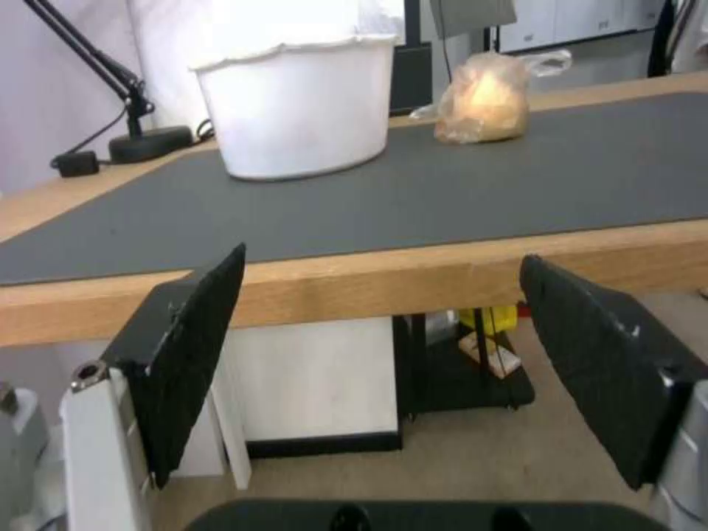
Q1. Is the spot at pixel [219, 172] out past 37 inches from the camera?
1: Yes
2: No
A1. 2

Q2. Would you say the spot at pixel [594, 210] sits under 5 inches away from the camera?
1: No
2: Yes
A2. 1

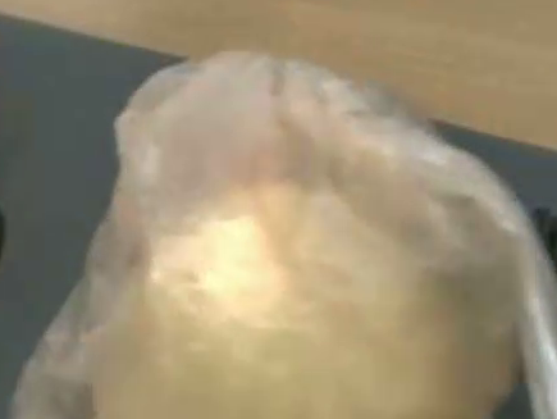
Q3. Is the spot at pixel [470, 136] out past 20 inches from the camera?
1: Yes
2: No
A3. 2

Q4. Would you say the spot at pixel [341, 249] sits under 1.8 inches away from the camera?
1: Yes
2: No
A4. 2

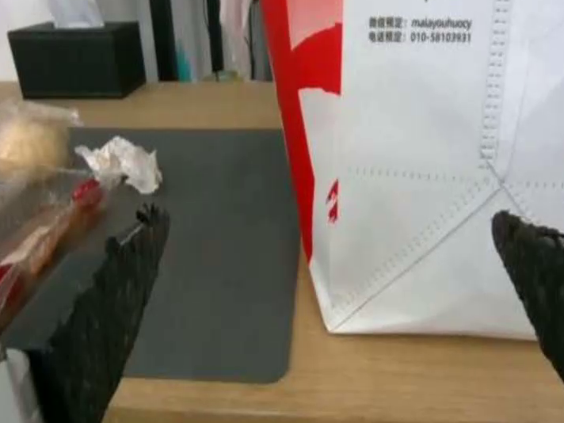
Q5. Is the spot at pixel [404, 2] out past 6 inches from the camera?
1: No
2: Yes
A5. 2

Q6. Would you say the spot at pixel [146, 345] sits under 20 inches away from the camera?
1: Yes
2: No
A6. 1

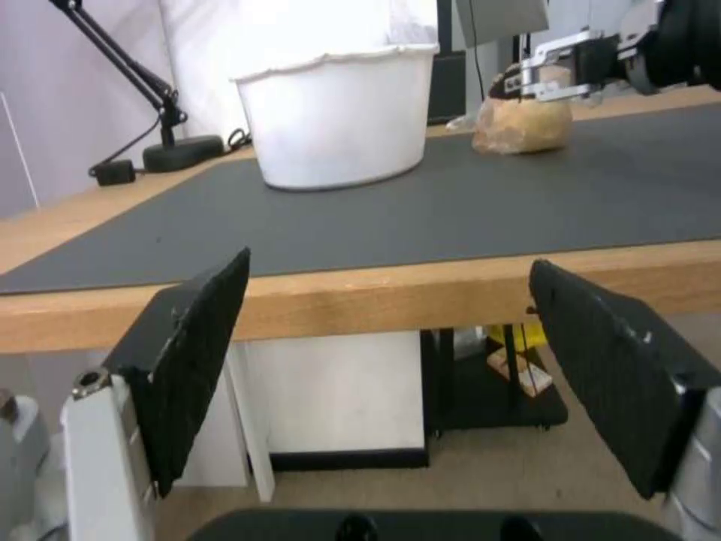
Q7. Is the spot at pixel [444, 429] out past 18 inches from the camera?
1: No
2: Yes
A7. 2

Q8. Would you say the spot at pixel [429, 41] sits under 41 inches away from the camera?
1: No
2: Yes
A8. 2

